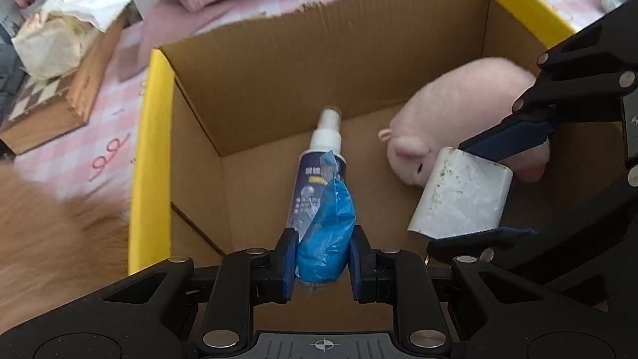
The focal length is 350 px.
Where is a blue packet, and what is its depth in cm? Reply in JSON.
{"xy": [323, 249], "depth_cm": 13.1}
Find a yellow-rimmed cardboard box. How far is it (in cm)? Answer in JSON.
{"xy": [234, 100], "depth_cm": 24.1}
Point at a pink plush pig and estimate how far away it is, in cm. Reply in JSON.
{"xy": [475, 95], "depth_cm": 18.4}
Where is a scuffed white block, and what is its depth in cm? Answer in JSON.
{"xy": [465, 194], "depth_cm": 16.5}
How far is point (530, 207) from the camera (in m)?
0.215
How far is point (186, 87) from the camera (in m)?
0.221
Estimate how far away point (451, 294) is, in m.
0.089
